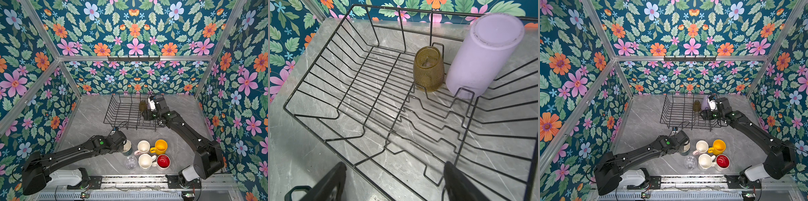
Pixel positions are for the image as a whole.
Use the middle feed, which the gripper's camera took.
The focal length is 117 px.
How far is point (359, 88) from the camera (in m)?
0.38
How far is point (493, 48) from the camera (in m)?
0.15
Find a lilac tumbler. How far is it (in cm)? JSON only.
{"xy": [480, 54], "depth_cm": 16.1}
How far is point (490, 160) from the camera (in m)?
0.23
